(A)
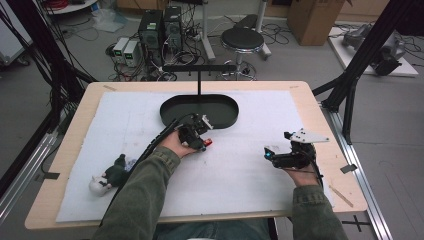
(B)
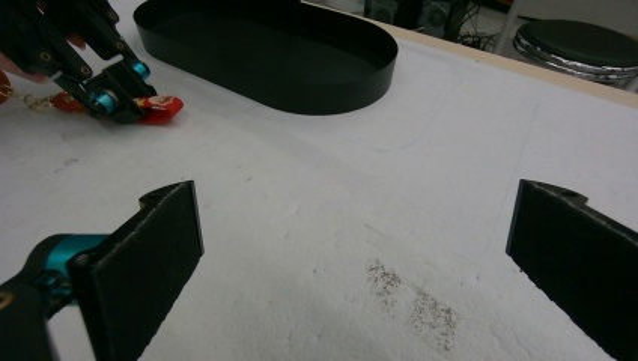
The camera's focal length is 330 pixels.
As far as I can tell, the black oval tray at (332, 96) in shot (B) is 26.2 centimeters from the camera.
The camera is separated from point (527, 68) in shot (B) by 35.9 centimeters.
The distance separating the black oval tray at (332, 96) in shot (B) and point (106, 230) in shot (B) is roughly 18.0 centimeters.
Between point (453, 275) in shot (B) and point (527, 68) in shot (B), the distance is 30.0 centimeters.
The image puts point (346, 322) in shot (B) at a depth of 15.6 centimeters.
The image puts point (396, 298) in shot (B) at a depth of 16.5 centimeters.
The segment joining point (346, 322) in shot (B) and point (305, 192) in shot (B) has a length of 8.6 centimeters.
